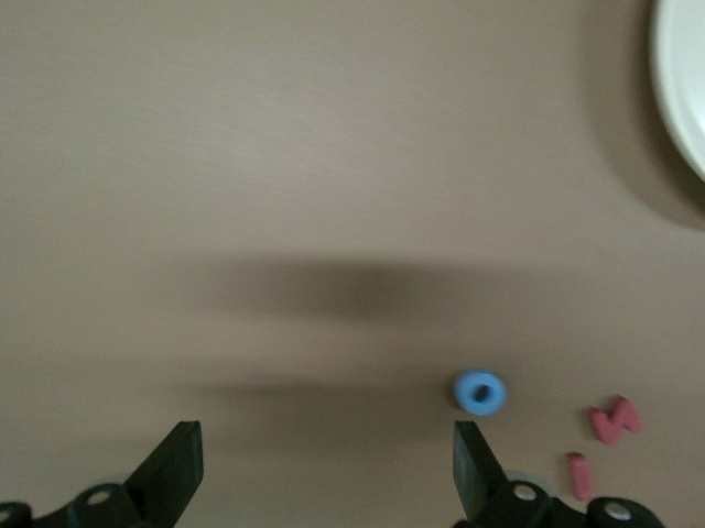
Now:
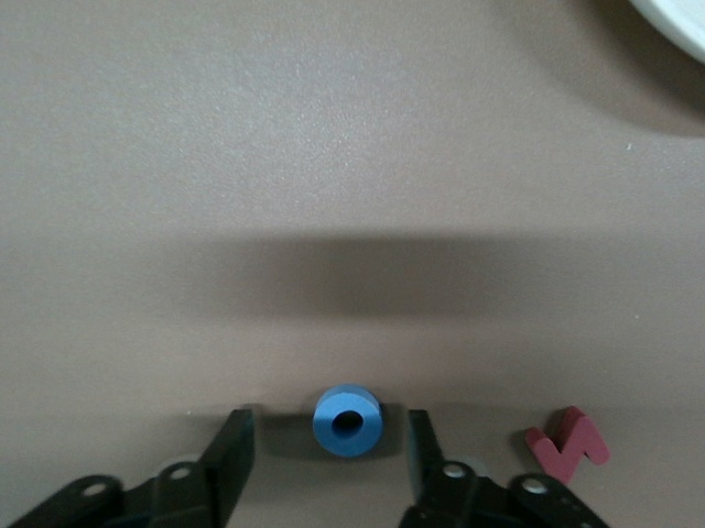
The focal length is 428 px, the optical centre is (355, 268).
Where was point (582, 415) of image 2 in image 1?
[624, 399]
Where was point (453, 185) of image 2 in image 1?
[560, 244]
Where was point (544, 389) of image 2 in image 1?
[603, 380]
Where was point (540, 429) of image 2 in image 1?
[596, 407]
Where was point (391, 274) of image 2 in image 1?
[515, 297]
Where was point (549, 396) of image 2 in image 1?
[605, 385]
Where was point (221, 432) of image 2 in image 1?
on the gripper
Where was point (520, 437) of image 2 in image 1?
[584, 411]
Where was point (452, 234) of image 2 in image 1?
[556, 275]
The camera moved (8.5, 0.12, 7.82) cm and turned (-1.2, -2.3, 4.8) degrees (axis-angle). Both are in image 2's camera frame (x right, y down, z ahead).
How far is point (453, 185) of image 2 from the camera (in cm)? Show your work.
In image 1: (560, 244)
Lens distortion: small
Without the rotation = (560, 244) rotated by (1.2, 2.3, -4.8) degrees = (579, 216)
Disparity in x = 579 - 453 = 126 px
Pixels from centre = 579 - 355 = 224 px
Depth = (focal length × move right - pixels from centre × move ahead) / disparity = (428 × 8.5 - 224 × 7.82) / 126 = (3638 - 1751.68) / 126 = 1886.32 / 126 = 15.0 cm
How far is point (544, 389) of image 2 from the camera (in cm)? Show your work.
In image 1: (603, 380)
Lens distortion: small
Without the rotation = (603, 380) rotated by (1.2, 2.3, -4.8) degrees = (634, 351)
Disparity in x = 634 - 544 = 90 px
Pixels from centre = 634 - 355 = 279 px
Depth = (focal length × move right - pixels from centre × move ahead) / disparity = (428 × 8.5 - 279 × 7.82) / 90 = (3638 - 2181.78) / 90 = 1456.22 / 90 = 16.2 cm
